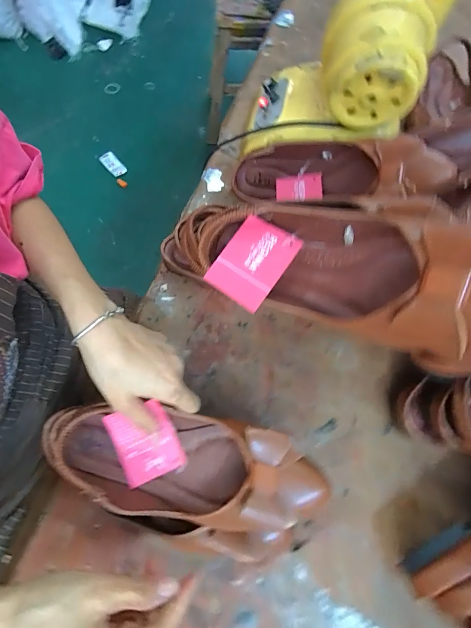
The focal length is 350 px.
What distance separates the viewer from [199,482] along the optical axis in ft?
1.187

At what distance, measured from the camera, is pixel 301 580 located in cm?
39.5

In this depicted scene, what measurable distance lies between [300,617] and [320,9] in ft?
3.076

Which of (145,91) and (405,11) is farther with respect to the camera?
(145,91)

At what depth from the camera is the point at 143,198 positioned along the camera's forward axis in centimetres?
127.0

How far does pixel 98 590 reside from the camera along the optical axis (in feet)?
0.886

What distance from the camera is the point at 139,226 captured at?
1.226 m

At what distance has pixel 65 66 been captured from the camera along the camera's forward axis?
155.0cm

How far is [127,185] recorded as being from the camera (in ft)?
4.204

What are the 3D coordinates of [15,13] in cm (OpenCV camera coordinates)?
(-113.6, -155.6, 140.6)

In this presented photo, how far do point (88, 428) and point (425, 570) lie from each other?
325 millimetres

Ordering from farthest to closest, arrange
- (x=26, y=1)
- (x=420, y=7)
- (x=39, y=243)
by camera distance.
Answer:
(x=26, y=1)
(x=420, y=7)
(x=39, y=243)

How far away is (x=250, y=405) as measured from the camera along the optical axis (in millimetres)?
432

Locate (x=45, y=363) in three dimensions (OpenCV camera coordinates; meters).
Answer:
(-0.229, 0.054, 0.402)

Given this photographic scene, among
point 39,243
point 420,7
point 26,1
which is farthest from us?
point 26,1

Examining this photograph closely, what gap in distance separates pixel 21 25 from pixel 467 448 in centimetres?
233.6

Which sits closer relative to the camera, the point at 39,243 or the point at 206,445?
the point at 39,243

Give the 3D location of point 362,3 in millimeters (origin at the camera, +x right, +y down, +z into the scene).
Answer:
(144, -361, 372)

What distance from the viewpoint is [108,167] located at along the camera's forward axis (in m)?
1.280

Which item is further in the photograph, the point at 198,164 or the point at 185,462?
the point at 198,164

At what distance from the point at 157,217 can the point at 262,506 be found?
3.624 ft

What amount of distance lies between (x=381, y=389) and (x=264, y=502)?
208 mm

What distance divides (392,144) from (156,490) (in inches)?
16.57
